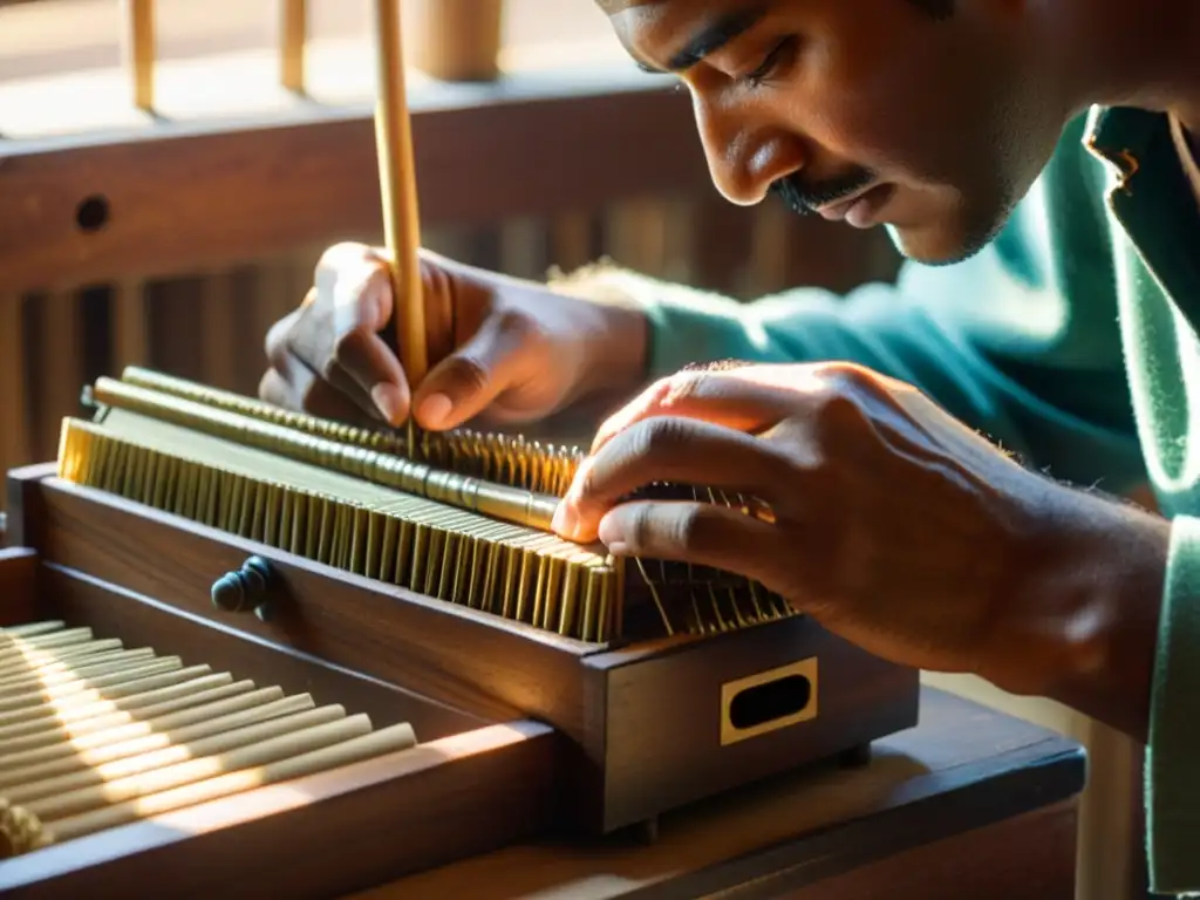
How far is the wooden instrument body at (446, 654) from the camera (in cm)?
110.0
